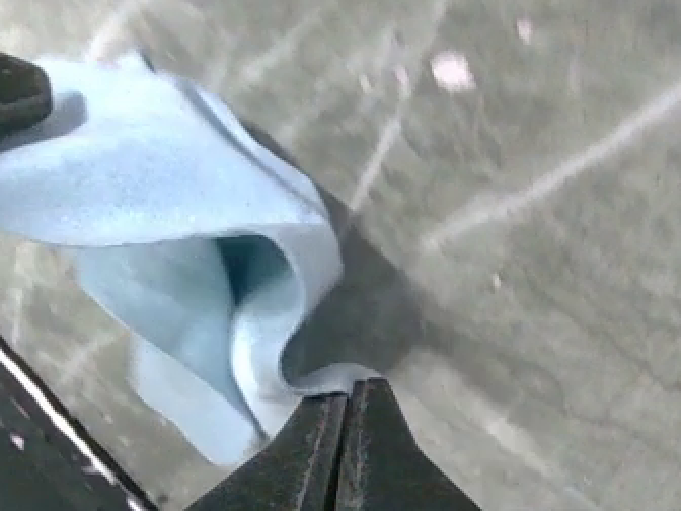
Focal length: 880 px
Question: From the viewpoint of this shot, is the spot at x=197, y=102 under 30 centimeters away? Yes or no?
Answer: Yes

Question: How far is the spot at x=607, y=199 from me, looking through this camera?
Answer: 14.4 centimeters

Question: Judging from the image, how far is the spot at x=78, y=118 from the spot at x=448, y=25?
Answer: 6.7 centimeters

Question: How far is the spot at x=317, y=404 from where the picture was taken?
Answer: 12.8 centimeters

